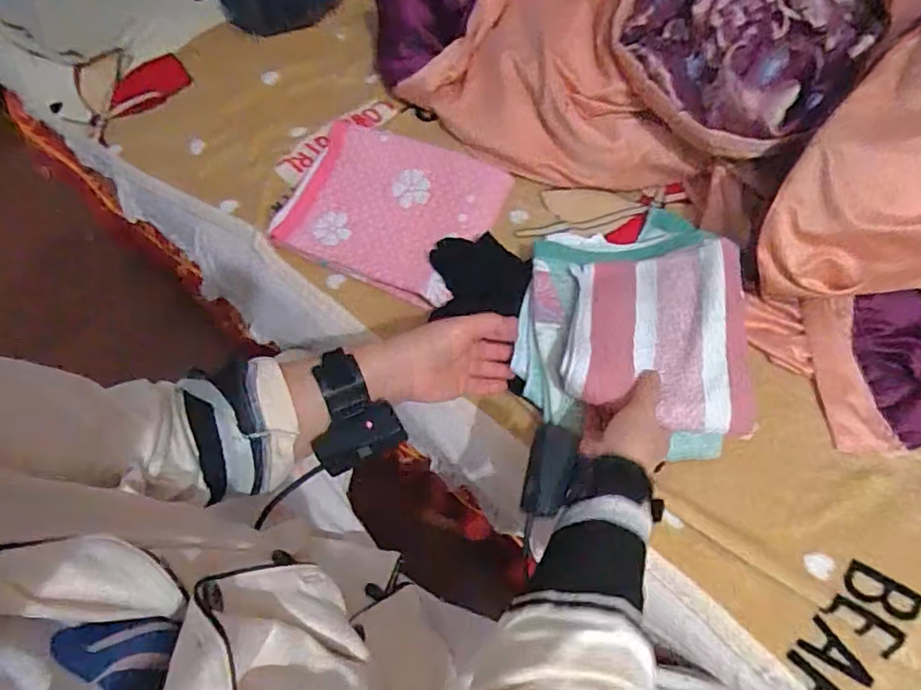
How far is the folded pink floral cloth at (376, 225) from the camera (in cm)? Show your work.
Endpoints: (318, 157), (488, 230)
Actual size ≈ 22.7 cm
Apparent size = √((488 - 318)² + (230 - 157)²) = 185 px
Focal length ≈ 580 px
Distance from the camera = focal length · actual size / apparent size = 580 · 22.7 / 185 = 71.2 cm
